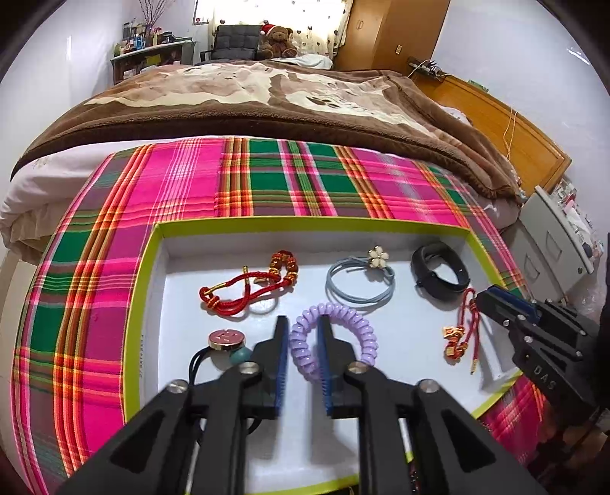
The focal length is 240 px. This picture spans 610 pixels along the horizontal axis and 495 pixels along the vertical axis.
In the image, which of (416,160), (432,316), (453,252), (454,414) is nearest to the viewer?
(454,414)

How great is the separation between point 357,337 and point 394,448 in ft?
0.321

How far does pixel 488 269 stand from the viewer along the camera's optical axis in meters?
0.174

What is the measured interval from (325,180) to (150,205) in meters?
0.179

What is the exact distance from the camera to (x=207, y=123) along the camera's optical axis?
13.41 inches

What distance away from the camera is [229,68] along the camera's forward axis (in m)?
0.914

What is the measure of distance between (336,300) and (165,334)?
11.2 centimetres

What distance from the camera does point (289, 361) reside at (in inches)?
4.90

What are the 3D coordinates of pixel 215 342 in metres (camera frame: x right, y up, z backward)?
(-0.044, -0.041, -0.110)

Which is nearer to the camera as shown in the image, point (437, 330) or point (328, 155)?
point (437, 330)

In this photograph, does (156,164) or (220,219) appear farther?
(156,164)

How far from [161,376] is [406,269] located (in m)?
0.194

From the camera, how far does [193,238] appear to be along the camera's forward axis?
0.141 meters

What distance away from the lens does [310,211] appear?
20.8 cm

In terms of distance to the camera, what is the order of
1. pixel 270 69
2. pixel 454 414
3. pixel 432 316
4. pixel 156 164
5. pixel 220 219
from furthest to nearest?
pixel 270 69
pixel 156 164
pixel 432 316
pixel 220 219
pixel 454 414

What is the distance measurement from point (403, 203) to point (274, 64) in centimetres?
155.8

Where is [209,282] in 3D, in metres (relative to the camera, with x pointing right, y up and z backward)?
(-0.060, -0.013, -0.144)

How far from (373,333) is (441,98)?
1875 mm

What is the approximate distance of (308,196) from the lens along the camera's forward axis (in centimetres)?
22.1

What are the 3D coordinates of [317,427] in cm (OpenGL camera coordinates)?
(0.9, -8.9, -10.3)

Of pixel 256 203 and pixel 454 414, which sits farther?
pixel 256 203

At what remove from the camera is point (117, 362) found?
3.91 inches

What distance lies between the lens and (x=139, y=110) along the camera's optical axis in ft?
1.310
